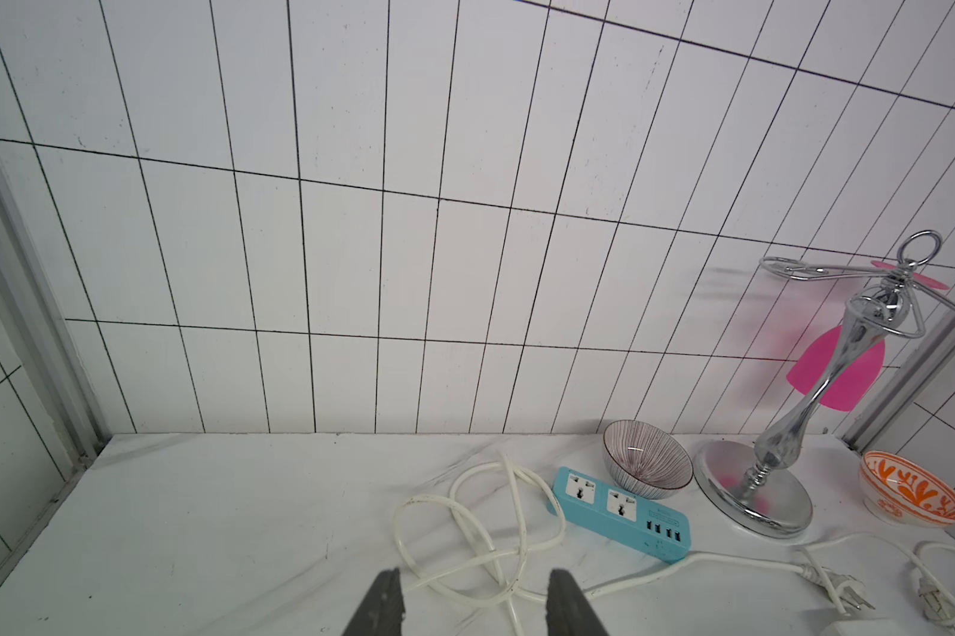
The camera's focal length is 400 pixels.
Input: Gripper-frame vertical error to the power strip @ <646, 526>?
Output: 10.7 inches down
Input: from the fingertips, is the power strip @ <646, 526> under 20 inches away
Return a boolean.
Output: True
